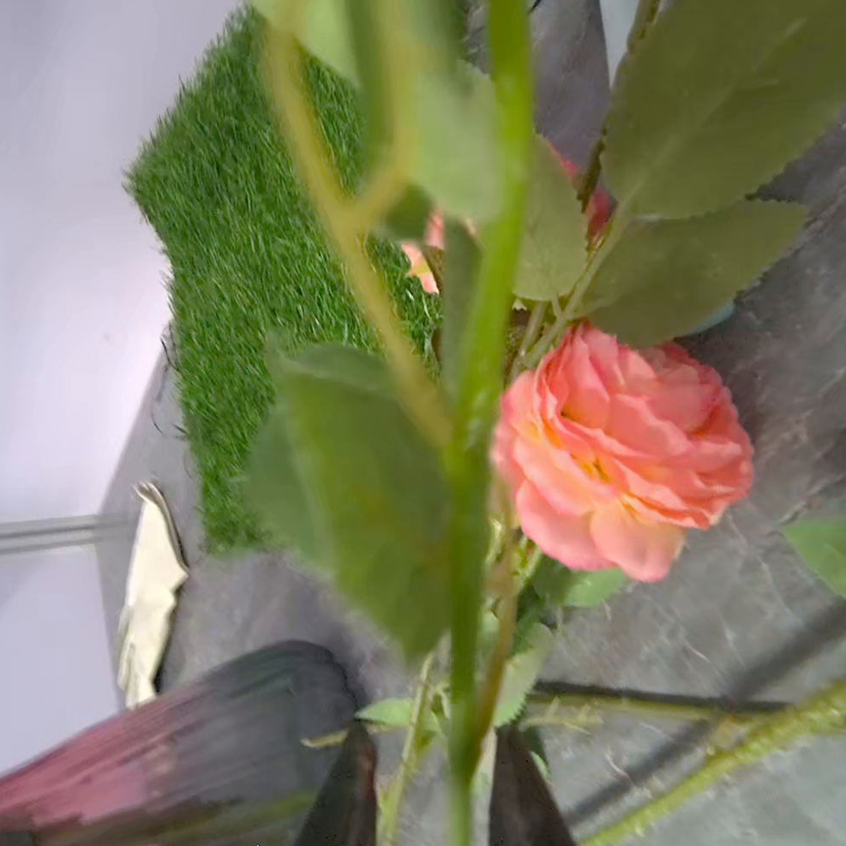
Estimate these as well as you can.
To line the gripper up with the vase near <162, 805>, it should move twelve centimetres left and sixteen centimetres down.
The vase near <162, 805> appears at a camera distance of twenty-five centimetres.
